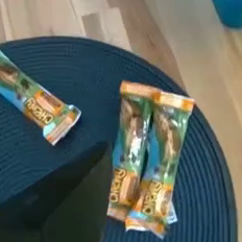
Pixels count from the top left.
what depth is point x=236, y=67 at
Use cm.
About 35.8 cm
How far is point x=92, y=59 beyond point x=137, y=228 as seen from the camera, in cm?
About 5.3 cm
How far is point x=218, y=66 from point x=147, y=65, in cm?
About 7.9 cm
